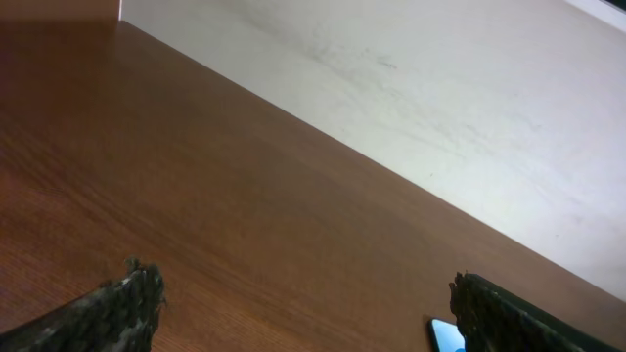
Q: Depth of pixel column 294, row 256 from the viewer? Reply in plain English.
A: From the lens, pixel column 294, row 256 is about 344 mm away.
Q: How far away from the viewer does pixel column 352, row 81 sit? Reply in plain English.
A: Pixel column 352, row 81 appears at a camera distance of 587 mm.
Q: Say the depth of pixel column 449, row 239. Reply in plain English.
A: The distance between the lens and pixel column 449, row 239 is 523 mm.
